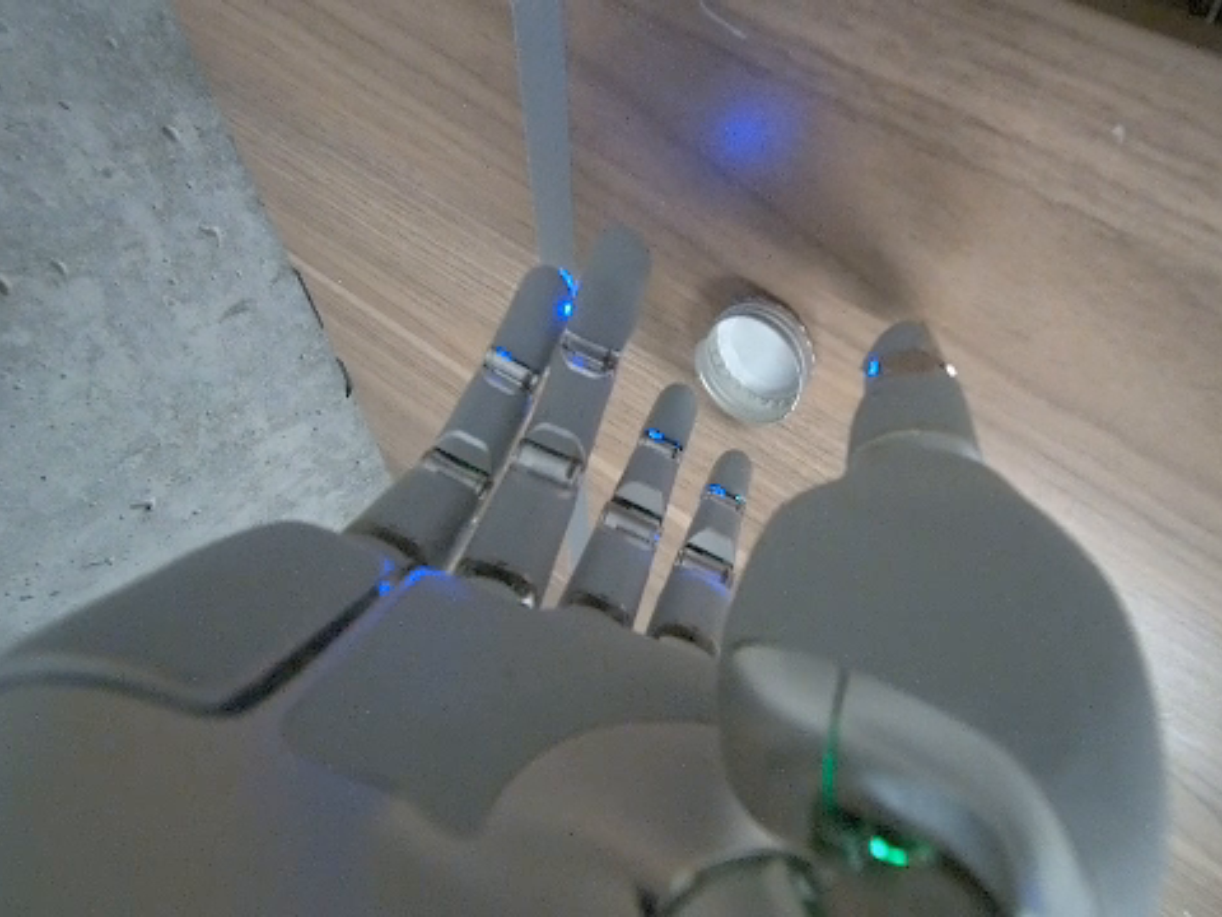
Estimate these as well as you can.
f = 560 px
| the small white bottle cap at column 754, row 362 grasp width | 4 cm |
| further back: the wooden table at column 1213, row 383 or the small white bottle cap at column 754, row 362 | The small white bottle cap |
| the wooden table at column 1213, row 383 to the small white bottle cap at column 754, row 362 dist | 11 cm |
